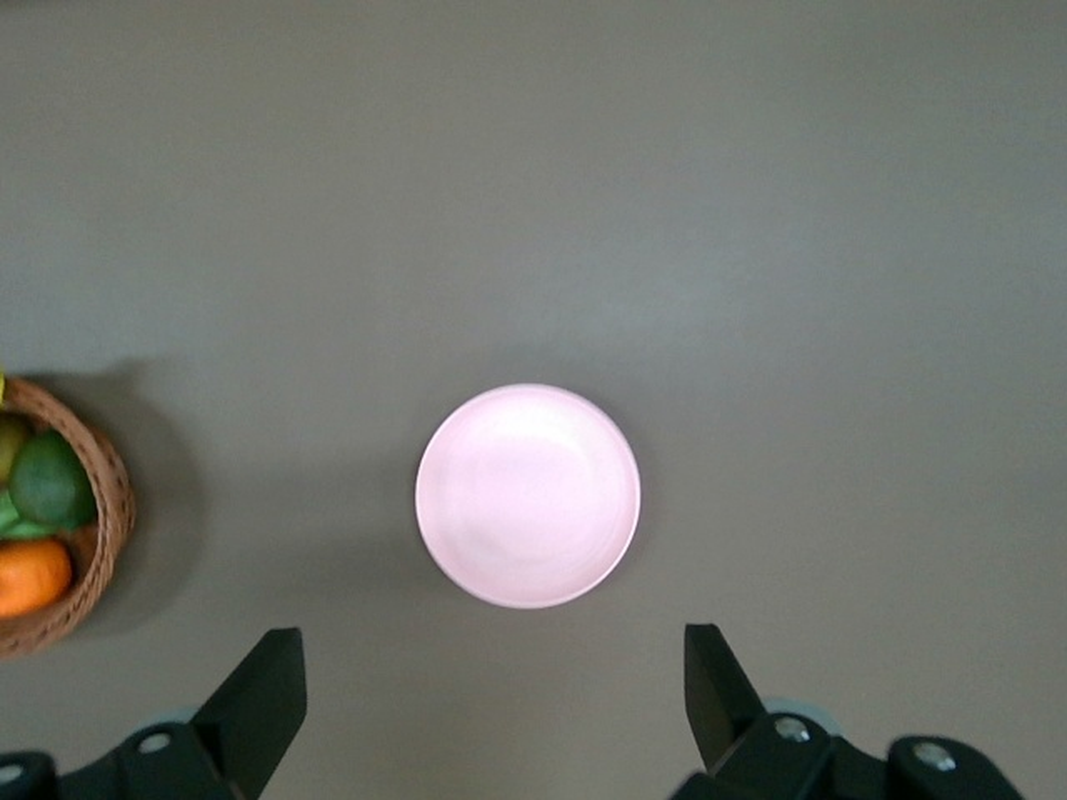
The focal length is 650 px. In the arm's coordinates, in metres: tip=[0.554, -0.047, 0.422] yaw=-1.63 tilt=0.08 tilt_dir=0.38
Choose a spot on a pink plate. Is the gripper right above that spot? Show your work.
Pink plate: at (527, 487)
Where the gripper would land: (537, 447)
Offset right in the image ≈ -0.009 m
Offset up in the image ≈ -0.037 m
Image right, in the arm's axes = (cos(yaw), sin(yaw)) = (cos(-1.63), sin(-1.63)) = (-0.059, -0.998)
Image up, in the arm's axes = (-sin(yaw), cos(yaw)) = (0.998, -0.059)
Move = offset right × image right + offset up × image up = -0.009 × (-0.059, -0.998) + (-0.037) × (0.998, -0.059) = (-0.036, 0.011) m
Target = tip + move = (0.554, -0.047) + (-0.036, 0.011) = (0.518, -0.036) m
Length of the move = √((-0.036)² + 0.011²) = 0.038 m
Lined up (within 0.02 m)? 0.038 ≥ 0.02, so no
